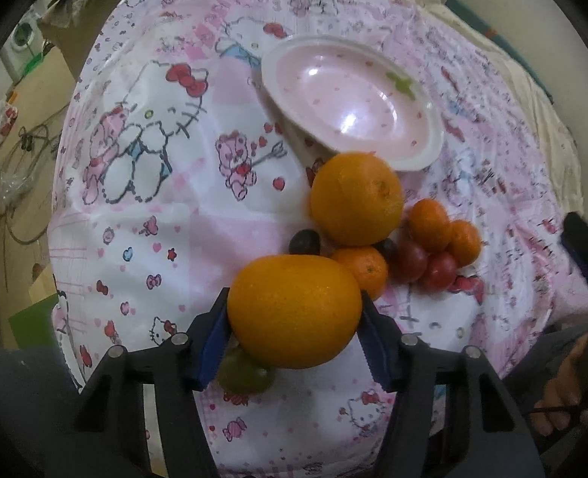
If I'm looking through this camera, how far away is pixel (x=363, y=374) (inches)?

Roughly 5.1 in

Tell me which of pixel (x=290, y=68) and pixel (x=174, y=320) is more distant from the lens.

Pixel (x=290, y=68)

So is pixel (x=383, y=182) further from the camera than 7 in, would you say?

No

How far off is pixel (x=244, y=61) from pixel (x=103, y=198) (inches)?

Roughly 6.8 in

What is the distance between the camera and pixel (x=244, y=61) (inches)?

Roughly 6.7 in

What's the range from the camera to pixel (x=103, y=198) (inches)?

Roughly 4.4 in

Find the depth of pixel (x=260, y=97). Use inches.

Roughly 6.5 in

